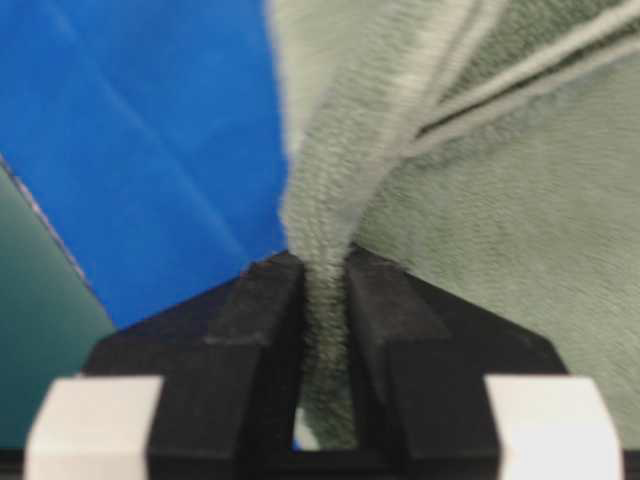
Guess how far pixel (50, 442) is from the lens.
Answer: 8.8 centimeters
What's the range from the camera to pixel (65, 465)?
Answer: 8.8 centimeters
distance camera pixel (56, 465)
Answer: 8.5 centimeters
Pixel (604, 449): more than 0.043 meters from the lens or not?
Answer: yes
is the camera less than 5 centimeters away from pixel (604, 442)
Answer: no
